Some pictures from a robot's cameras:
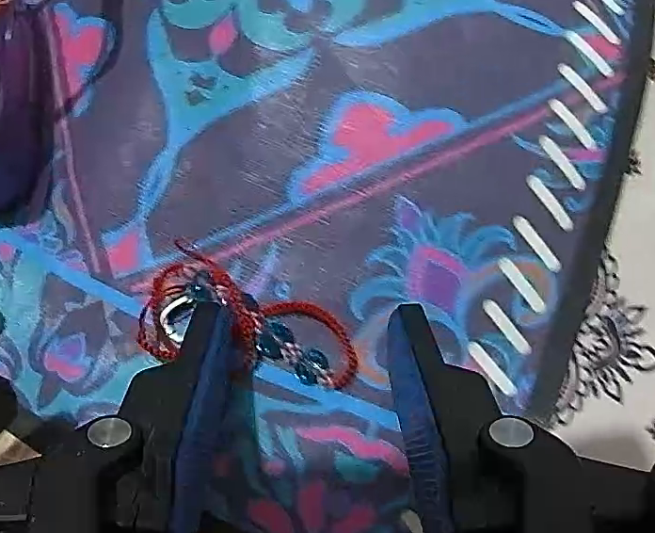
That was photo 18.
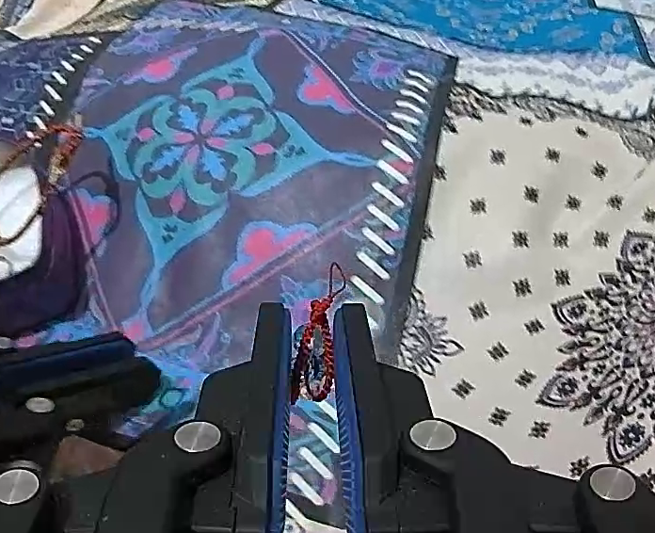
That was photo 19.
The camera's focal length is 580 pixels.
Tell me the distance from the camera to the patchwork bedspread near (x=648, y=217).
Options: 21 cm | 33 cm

21 cm

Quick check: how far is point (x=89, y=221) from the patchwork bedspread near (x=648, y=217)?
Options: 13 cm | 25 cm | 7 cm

25 cm

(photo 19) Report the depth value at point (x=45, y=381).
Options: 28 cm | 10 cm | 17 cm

17 cm

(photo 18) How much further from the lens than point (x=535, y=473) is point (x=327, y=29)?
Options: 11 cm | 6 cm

6 cm

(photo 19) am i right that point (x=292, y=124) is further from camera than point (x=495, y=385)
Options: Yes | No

Yes

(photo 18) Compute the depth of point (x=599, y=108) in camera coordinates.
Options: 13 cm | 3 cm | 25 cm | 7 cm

13 cm

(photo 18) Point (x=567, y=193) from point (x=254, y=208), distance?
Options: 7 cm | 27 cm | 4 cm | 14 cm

7 cm

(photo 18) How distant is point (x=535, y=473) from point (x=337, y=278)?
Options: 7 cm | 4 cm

7 cm

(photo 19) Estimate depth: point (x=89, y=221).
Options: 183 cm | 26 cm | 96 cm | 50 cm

26 cm

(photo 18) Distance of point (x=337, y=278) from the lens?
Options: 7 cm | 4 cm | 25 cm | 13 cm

13 cm

